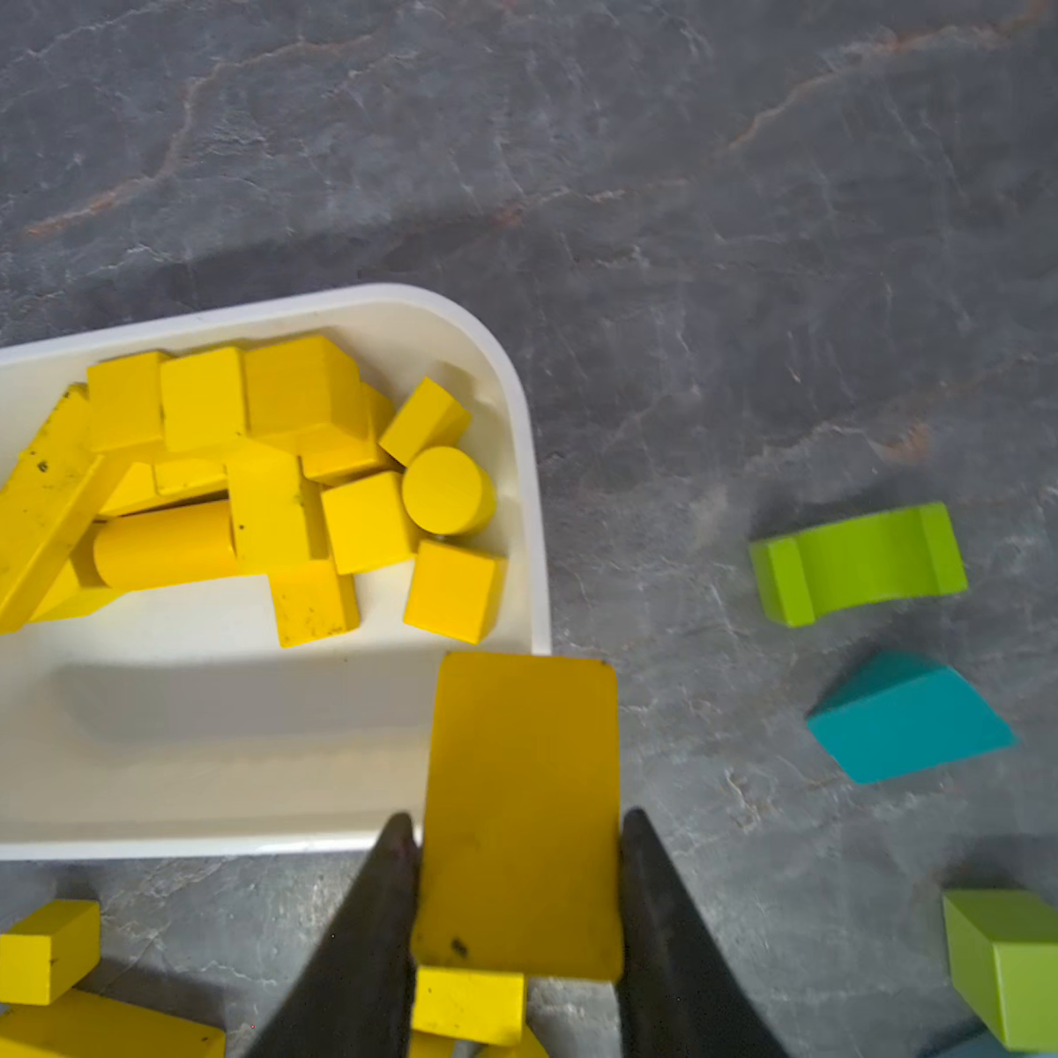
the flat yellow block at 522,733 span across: 2.9 cm
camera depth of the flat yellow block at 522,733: 9.2 cm
